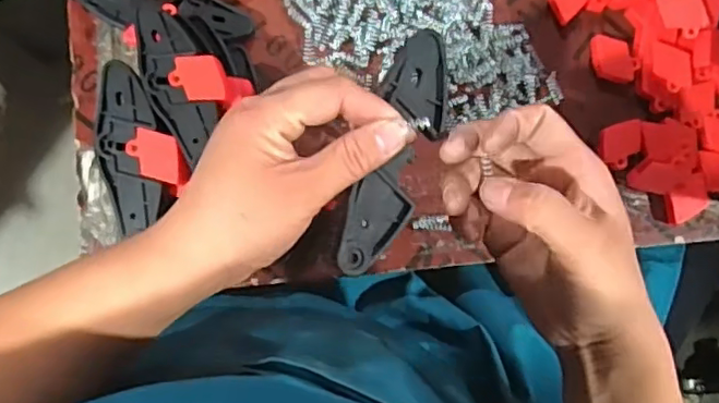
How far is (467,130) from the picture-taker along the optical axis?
0.318 metres

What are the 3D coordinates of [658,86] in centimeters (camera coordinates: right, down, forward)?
(23.2, -9.0, 48.4)

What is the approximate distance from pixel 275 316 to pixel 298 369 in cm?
7.6

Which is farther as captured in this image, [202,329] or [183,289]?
[202,329]

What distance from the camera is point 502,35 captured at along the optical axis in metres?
0.486

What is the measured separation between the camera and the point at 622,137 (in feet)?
1.588

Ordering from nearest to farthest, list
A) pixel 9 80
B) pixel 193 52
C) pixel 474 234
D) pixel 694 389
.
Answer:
pixel 474 234 < pixel 193 52 < pixel 694 389 < pixel 9 80

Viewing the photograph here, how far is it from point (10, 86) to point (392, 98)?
3.305 ft

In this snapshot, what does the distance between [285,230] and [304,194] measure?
1.9 cm

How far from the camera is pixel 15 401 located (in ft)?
0.872

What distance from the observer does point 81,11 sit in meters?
0.467

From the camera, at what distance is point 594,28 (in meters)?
0.508

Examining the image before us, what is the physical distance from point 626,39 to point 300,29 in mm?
264

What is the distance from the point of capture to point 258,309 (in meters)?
0.409

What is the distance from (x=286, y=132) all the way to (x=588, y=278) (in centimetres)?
15.2

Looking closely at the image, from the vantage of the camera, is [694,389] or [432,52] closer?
[432,52]

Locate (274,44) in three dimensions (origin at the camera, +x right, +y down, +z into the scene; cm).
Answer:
(-6.4, -11.9, 47.8)

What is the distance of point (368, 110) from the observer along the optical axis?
0.296 m

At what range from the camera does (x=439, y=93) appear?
324 mm

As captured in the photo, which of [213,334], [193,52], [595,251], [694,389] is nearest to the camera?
[595,251]

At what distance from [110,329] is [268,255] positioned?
0.242 feet

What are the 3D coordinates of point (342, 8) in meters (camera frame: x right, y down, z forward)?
(-0.013, -0.147, 0.479)

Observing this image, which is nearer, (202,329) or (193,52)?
(202,329)
